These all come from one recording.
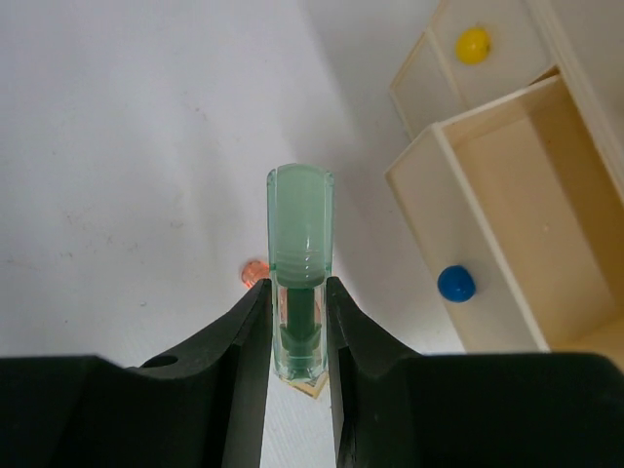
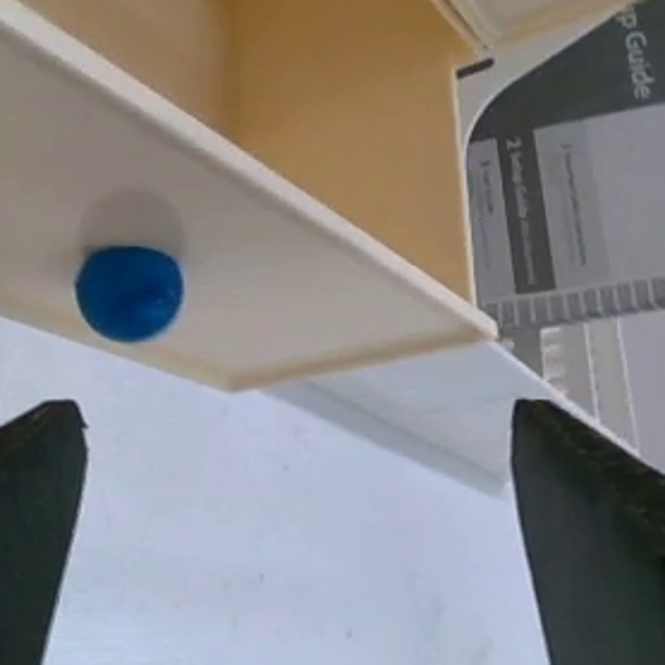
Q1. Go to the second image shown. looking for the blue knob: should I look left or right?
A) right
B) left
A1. B

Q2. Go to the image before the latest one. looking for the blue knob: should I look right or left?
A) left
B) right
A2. B

